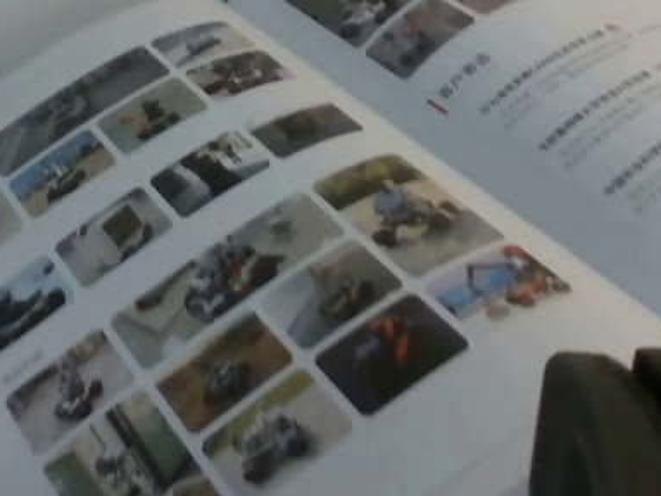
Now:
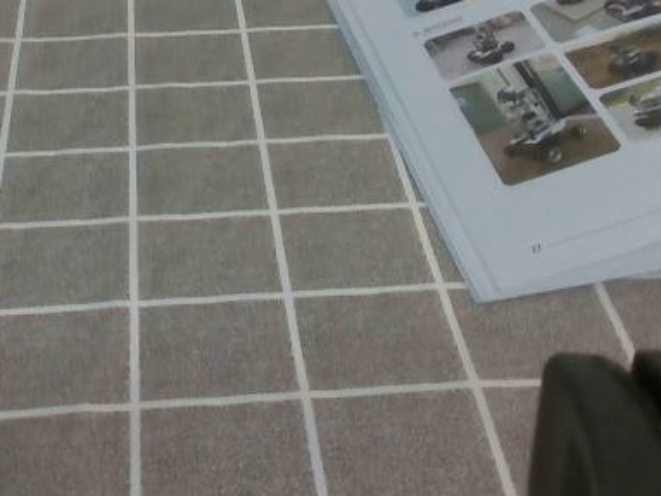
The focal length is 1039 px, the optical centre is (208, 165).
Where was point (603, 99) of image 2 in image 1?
[205, 448]
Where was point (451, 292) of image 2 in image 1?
out of view
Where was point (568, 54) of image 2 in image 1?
[160, 385]
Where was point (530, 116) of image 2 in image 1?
[135, 493]
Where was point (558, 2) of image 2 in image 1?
[137, 307]
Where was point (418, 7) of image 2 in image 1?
out of view
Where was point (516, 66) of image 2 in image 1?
[109, 417]
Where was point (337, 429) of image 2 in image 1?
out of view
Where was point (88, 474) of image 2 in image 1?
out of view
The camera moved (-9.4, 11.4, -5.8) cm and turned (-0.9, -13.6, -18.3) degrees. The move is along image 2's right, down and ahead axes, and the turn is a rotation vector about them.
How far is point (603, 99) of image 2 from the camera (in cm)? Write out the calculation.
Same point in image 1: (205, 448)
Lens distortion: small
Corrected for the turn = (205, 448) rotated by (0.9, 13.6, 18.3) degrees = (362, 460)
Parallax in y = 460 - 99 = 361 px
Pixels from centre = 460 - 165 = 295 px
Depth = (focal length * move down - pixels from centre * move ahead) / parallax = (1039 * 11.4 - 295 * (-5.8)) / 361 = (11844.6 - (-1711)) / 361 = 13555.6 / 361 = 37.6 cm
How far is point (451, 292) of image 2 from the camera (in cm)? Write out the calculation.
Same point in image 1: out of view, so can't triangulate
Depth by eye ≈ 33.8 cm
